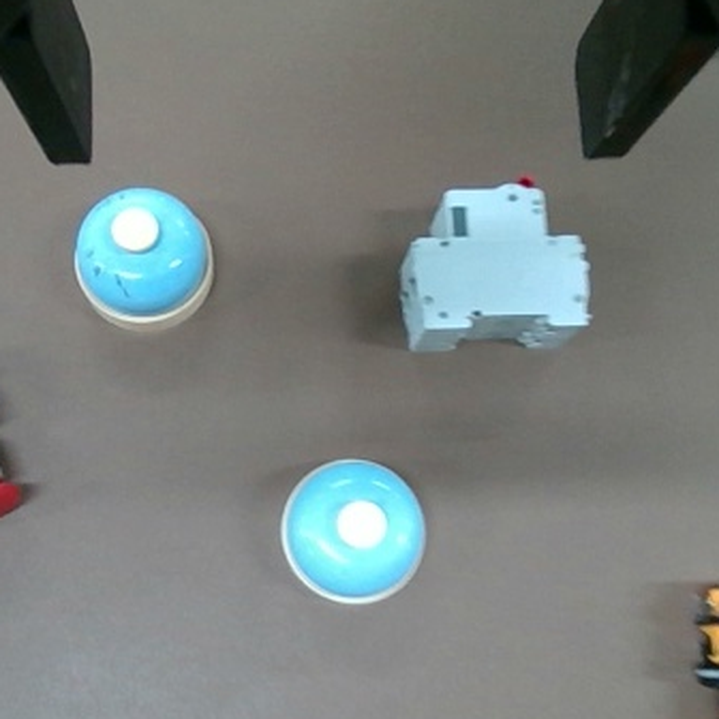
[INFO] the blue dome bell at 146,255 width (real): 62 mm
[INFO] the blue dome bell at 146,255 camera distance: 361 mm
